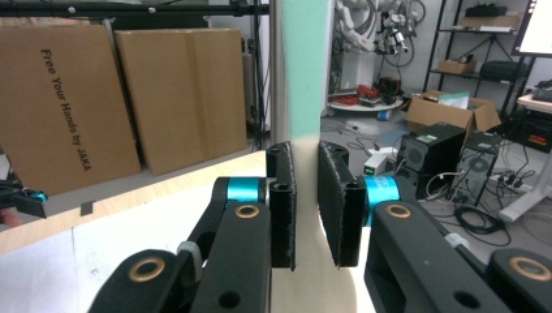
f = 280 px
(1) Of the two, the spot at (426, 44) and the spot at (150, 137), which is closest to the camera? Reply in plain English.
Solution: Closer: the spot at (150, 137)
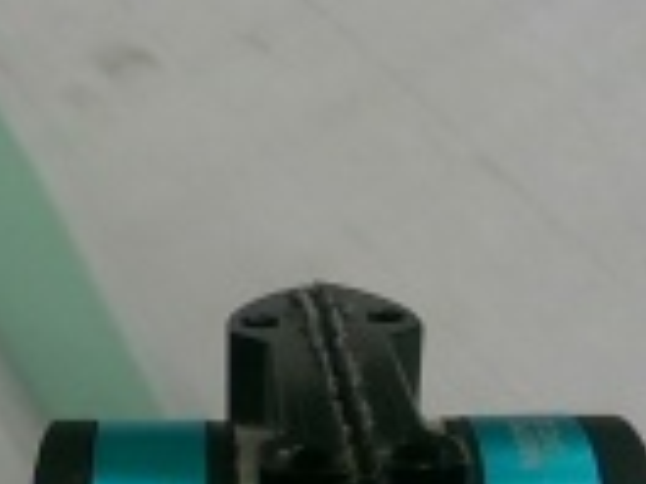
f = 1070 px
(2) Of the two, the spot at (26, 388) and the spot at (271, 134), which is closest to the camera? Reply in plain English.
Solution: Closer: the spot at (26, 388)
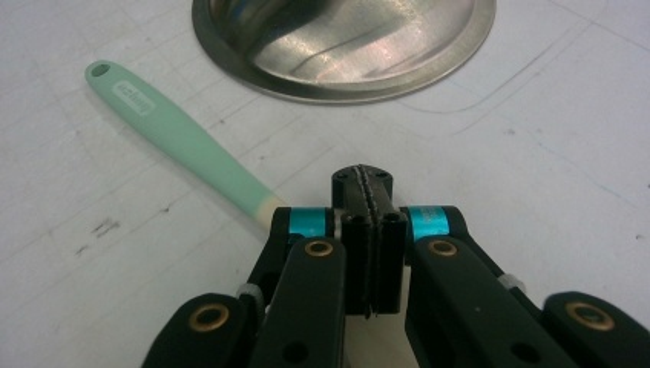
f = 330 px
(3) Of the two, the spot at (137, 100) and the spot at (77, 353), which is closest to the camera? Reply in plain English.
Solution: Closer: the spot at (77, 353)
